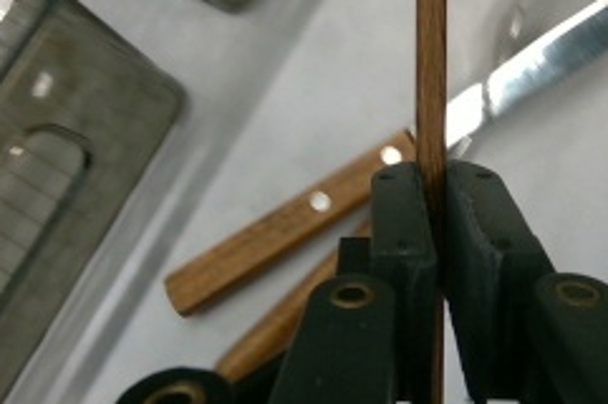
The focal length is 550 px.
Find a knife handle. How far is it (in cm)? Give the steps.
Position in the image: (245, 253)
Endpoints: (283, 206), (304, 240)
Size in pixels = sqrt((304 - 283)^2 + (240 - 206)^2) = 40 px
True size: about 1.3 cm
Distance = focal length * true size / size in pixels = 550 * 1.3 / 40 = 17.9 cm
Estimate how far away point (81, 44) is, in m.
0.149
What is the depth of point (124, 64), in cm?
16.8
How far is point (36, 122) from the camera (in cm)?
14.6
